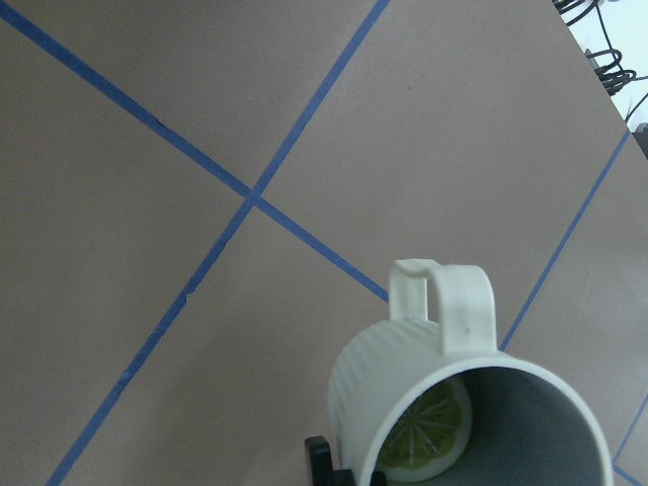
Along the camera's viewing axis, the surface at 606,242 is 68.6 centimetres out.
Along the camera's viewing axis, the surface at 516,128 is 56.0 centimetres out.
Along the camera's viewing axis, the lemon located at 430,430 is 24.6 centimetres out.
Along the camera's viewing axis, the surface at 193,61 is 37.8 centimetres out.
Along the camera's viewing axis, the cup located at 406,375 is 19.0 centimetres out.
